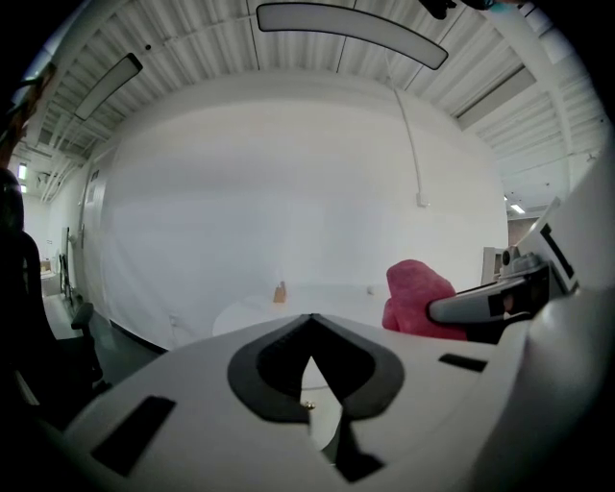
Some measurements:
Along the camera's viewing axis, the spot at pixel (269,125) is 75.4 cm out.
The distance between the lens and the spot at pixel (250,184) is 75.9 cm.
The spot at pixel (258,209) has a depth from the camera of 76.4 cm.
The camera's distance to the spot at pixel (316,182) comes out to 78.0 cm.
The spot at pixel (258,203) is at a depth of 76.4 cm.
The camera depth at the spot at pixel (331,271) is 79.1 cm.
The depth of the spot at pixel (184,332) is 74.4 cm.
